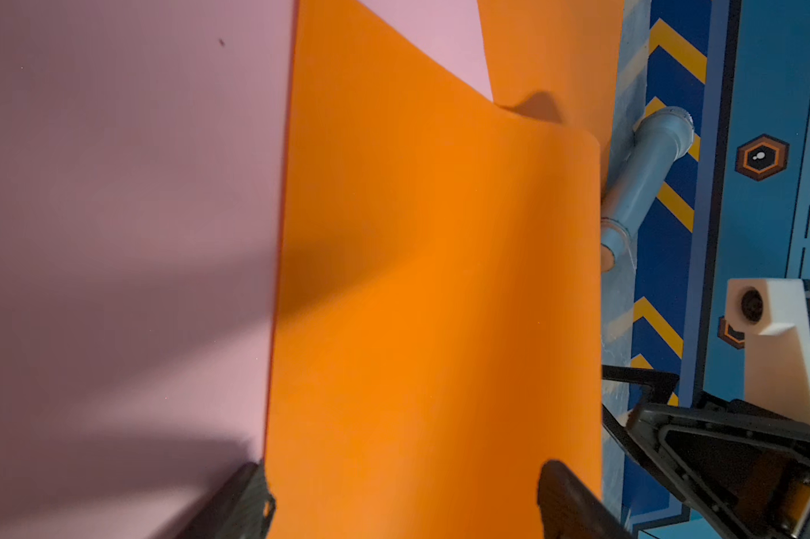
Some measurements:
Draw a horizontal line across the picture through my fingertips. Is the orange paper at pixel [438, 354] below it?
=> no
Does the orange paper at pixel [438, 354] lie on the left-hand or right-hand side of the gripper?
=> right
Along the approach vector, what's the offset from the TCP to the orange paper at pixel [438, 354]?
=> 5.3 cm
